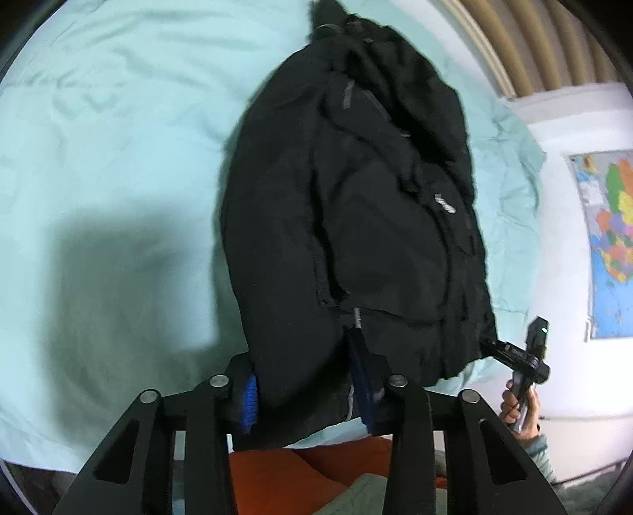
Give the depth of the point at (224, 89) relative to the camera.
approx. 14.3 centimetres
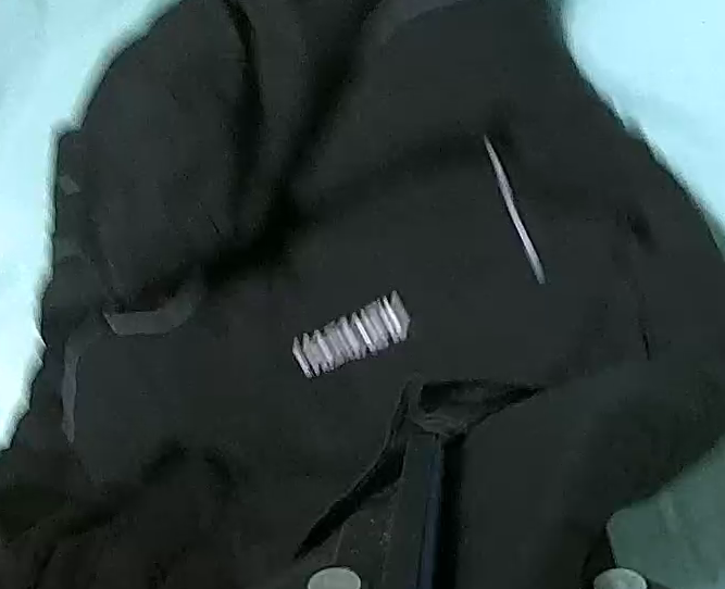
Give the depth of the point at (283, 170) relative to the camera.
approx. 38.2 centimetres
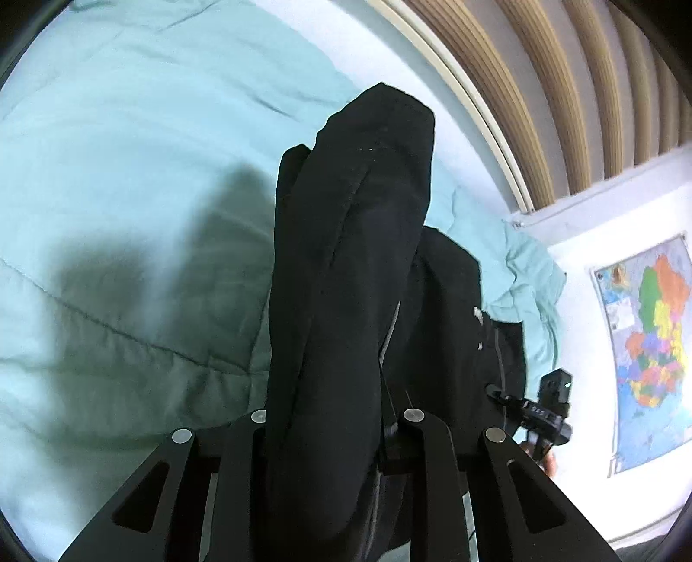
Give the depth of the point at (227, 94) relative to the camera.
approx. 22.6 centimetres
